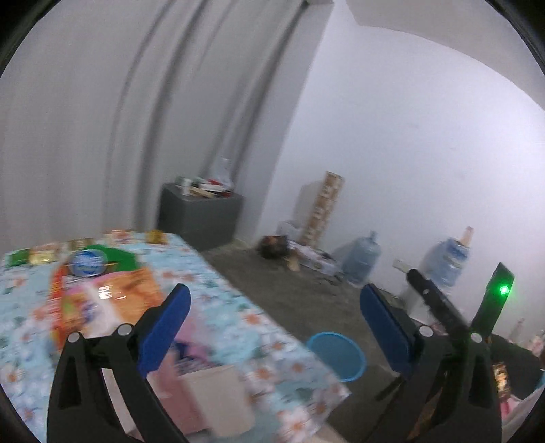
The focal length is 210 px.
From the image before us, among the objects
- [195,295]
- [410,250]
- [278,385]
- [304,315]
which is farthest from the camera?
[410,250]

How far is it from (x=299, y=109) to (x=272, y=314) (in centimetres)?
145.1

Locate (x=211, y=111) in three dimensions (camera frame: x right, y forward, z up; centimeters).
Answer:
(-42.2, 124.3, 80.8)

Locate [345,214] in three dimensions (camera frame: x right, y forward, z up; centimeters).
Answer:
(65.8, 180.3, 13.2)

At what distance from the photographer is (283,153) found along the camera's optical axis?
1542mm

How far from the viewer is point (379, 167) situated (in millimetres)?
1604

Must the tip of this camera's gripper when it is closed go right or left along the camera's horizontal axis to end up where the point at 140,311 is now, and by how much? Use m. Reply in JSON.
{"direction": "left", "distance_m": 0.172}

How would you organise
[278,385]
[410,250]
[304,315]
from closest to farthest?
[278,385] < [304,315] < [410,250]

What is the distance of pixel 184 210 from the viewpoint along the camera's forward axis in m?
1.135

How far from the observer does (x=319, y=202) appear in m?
1.771

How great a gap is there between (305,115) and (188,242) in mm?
1312

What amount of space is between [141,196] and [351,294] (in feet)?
5.340

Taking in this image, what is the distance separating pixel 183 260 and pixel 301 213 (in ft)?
5.534

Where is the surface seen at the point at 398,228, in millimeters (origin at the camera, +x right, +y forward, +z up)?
(1089, 1588, 3)

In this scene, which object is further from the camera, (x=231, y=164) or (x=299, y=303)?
(x=231, y=164)

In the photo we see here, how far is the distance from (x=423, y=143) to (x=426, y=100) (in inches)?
17.99

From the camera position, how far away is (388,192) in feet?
5.234

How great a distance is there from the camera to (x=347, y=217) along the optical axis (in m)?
1.796

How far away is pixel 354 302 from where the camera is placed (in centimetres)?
140.6

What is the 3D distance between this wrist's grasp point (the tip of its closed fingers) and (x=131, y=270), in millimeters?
224

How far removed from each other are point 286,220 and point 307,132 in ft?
2.825

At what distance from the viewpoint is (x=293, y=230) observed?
189.3 cm

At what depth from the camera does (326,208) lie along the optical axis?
5.753 ft

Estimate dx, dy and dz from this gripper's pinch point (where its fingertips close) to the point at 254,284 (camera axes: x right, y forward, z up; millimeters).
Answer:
(-112, 1155, -313)

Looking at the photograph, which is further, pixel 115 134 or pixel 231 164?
pixel 231 164

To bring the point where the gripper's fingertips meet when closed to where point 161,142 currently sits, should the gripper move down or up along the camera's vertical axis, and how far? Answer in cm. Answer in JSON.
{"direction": "up", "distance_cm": 51.0}

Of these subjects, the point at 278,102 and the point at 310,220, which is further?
the point at 310,220
